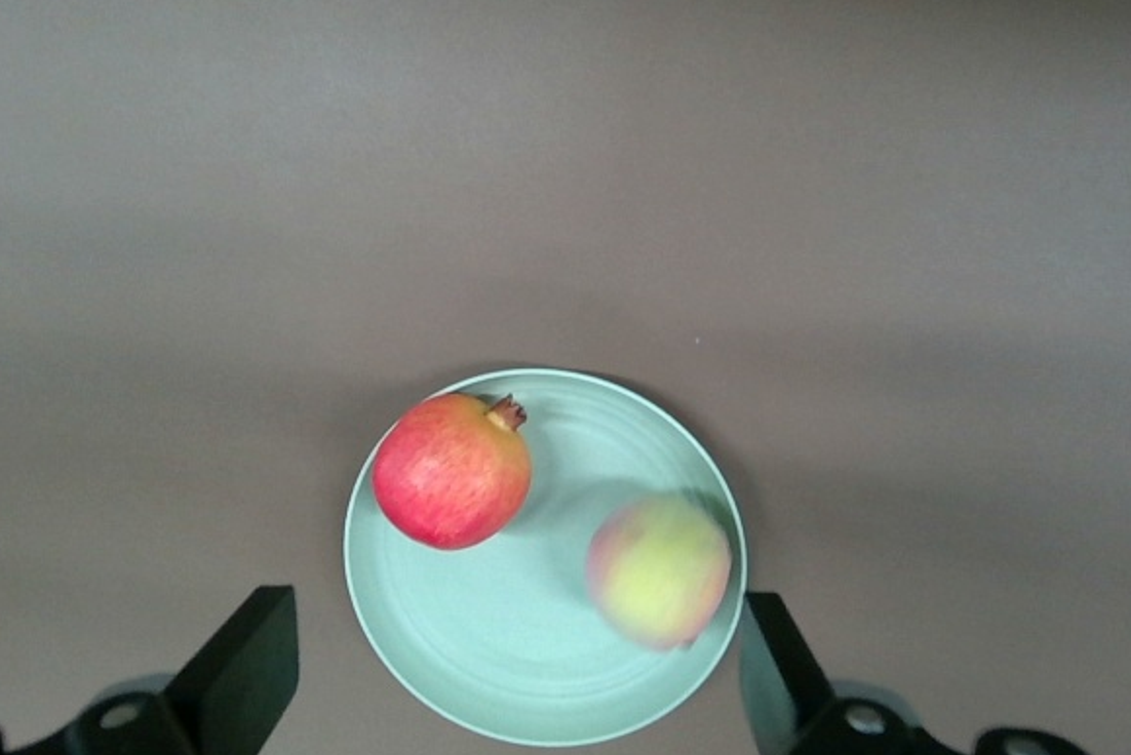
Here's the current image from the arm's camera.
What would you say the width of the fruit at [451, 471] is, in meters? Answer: Roughly 0.078 meters.
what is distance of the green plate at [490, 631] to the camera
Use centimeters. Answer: Roughly 44.8 centimeters.
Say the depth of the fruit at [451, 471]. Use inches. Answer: Roughly 14.5 inches.
